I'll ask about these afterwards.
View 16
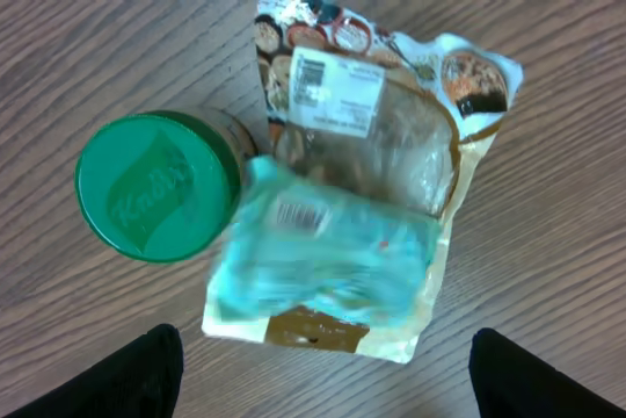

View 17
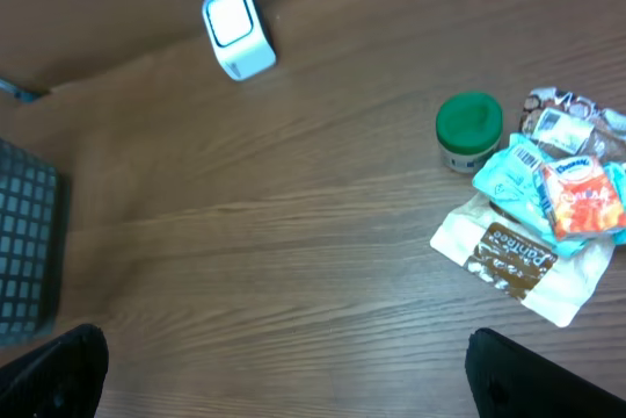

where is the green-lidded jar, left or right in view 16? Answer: left
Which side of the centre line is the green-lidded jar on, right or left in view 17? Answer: right
